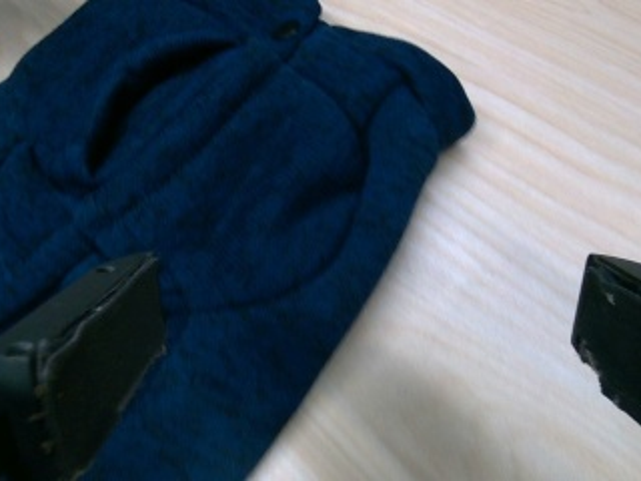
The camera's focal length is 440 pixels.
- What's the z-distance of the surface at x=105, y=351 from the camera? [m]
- 0.069 m
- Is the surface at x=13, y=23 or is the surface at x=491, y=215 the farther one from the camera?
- the surface at x=13, y=23
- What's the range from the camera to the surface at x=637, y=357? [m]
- 0.072 m
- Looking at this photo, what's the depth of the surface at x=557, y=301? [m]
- 0.149 m
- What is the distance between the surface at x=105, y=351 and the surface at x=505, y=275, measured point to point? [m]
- 0.132 m
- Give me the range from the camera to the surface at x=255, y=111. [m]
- 0.164 m
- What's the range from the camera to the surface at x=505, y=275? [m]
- 0.155 m
